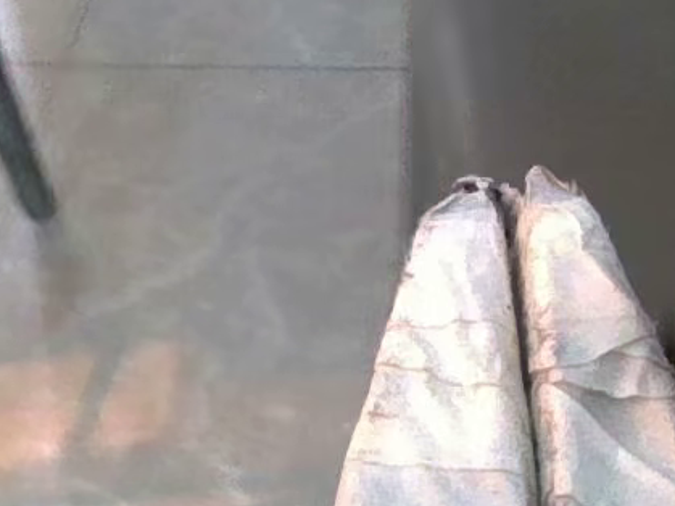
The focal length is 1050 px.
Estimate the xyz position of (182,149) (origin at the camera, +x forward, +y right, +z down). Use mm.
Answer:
(1093, -154, -106)

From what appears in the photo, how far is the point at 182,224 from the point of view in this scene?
3.366 feet

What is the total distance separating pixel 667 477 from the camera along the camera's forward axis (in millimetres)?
88

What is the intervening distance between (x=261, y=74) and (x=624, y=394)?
1.093m

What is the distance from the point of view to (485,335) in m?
0.104

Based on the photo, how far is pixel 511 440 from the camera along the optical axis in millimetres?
92

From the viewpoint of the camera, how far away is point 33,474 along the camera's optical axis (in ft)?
2.827

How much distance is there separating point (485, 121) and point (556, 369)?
20.4 centimetres

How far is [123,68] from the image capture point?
3.856 feet

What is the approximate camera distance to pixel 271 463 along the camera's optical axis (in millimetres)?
862

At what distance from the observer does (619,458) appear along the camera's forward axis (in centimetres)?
9.0

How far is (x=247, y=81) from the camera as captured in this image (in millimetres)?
1157

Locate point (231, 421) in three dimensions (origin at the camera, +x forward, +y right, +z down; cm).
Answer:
(88.9, -8.6, 14.2)

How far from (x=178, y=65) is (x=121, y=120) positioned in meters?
0.099

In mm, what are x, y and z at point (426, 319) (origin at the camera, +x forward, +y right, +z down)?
(108, 10, 7)

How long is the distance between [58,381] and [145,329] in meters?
0.086

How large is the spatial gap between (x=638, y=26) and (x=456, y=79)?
6.1 cm

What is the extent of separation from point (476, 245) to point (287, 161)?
0.966m
